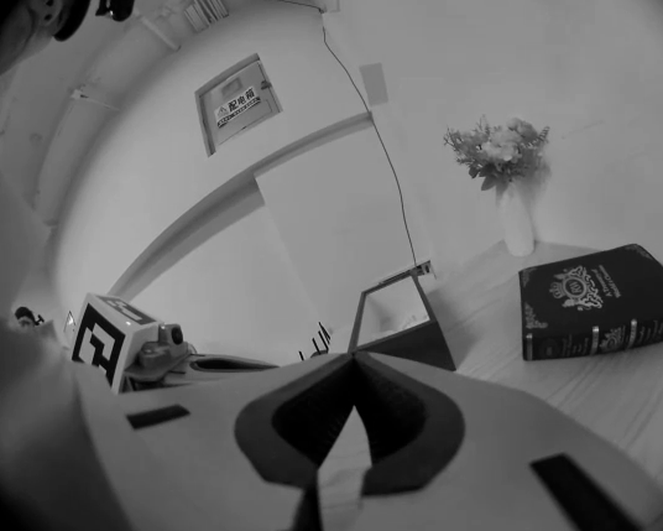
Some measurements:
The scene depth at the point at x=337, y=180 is 866 millimeters.
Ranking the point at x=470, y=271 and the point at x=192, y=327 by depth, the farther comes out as the point at x=192, y=327.
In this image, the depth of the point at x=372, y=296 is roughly 408 millimeters.
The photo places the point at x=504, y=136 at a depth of 236 millimeters.
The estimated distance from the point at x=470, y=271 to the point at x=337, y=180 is 719 millimeters.
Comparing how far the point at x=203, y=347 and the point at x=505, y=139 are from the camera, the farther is the point at x=203, y=347.
